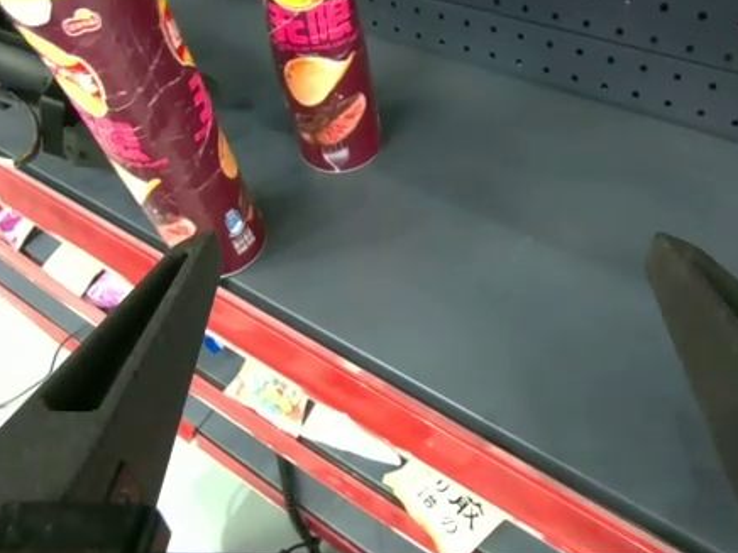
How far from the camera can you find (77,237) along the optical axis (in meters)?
0.46

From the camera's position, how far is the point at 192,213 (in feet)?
1.06

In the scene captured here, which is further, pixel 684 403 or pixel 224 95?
pixel 224 95

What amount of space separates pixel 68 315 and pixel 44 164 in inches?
39.68

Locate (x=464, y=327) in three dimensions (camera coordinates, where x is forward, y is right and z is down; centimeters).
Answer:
(33.1, 5.7, 3.0)

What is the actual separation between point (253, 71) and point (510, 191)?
0.914 feet

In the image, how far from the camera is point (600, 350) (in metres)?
0.31

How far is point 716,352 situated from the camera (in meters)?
0.09

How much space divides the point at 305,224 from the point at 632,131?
256 mm

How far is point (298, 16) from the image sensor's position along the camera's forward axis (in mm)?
314

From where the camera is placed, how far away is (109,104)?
10.11 inches

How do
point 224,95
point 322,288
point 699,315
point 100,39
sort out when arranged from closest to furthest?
point 699,315 < point 100,39 < point 322,288 < point 224,95

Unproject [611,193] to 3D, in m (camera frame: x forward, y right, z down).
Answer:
(0.380, 0.168, -0.057)

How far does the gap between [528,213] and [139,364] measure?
33.0cm

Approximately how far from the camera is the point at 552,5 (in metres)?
0.41

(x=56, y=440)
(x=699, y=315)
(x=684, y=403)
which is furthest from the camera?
(x=684, y=403)

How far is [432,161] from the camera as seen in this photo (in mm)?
419

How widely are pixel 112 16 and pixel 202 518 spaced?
3.686ft

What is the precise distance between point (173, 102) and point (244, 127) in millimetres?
207

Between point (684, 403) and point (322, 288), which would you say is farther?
point (322, 288)

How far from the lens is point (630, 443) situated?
0.915ft

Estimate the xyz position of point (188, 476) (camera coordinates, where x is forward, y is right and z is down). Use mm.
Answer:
(1195, -379, 421)

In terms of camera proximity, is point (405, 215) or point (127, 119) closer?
point (127, 119)
